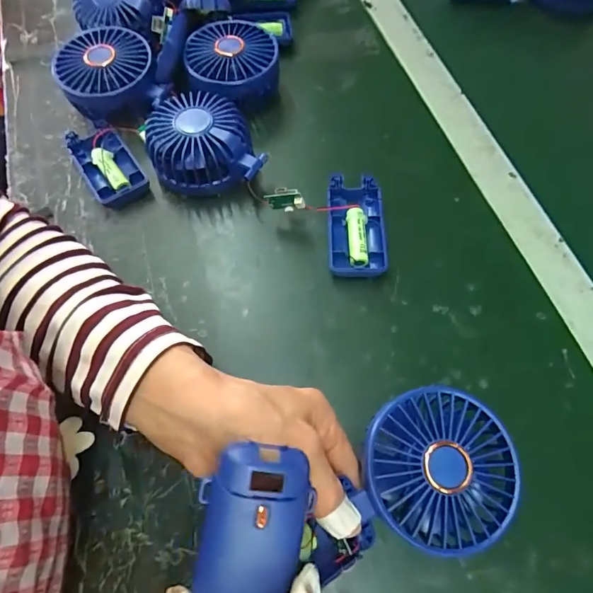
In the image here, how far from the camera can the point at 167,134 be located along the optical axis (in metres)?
0.340

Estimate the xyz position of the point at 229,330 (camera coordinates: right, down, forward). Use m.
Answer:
(-0.051, 0.026, 0.314)

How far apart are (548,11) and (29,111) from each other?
605mm

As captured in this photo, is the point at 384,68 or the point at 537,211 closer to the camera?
the point at 537,211

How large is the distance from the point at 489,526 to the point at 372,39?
1.528 ft

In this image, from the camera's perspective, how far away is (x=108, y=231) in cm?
35.2

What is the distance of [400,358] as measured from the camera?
0.302 metres

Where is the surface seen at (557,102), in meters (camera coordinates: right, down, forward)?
(0.383, -0.284, 0.603)

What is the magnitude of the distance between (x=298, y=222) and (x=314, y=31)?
0.276 meters

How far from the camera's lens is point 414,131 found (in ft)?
1.275

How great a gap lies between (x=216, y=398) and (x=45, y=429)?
8.5cm

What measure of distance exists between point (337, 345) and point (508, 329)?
0.130 metres

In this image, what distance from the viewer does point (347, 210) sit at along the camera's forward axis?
0.336 meters

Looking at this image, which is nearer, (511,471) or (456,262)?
(511,471)

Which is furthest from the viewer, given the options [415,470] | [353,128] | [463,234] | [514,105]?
[514,105]

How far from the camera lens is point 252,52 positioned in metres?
0.382

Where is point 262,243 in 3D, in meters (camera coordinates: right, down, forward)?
(-0.029, -0.045, 0.350)

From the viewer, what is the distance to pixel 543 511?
10.30 inches

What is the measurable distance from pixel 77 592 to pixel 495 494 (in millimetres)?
251

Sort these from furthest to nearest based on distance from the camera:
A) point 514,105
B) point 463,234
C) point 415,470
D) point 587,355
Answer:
point 514,105, point 463,234, point 587,355, point 415,470

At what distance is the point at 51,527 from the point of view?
0.664 ft

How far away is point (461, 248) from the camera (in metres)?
0.339
